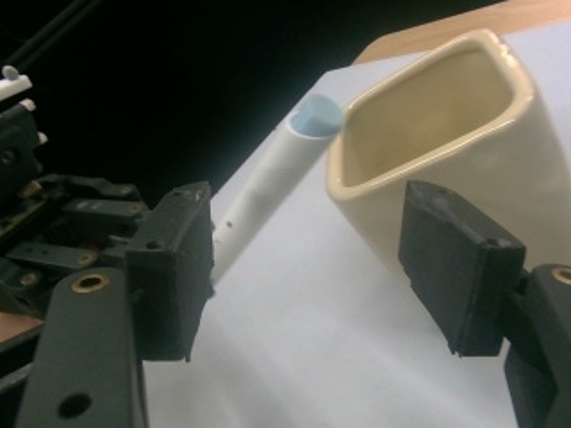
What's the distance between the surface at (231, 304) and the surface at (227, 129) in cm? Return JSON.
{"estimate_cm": 96.1}
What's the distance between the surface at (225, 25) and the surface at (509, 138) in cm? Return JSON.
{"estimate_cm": 117.3}
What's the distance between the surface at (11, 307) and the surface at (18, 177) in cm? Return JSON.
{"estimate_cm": 6.4}
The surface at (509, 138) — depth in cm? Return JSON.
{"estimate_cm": 12.2}
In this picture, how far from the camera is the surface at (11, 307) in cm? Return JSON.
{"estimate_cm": 15.4}
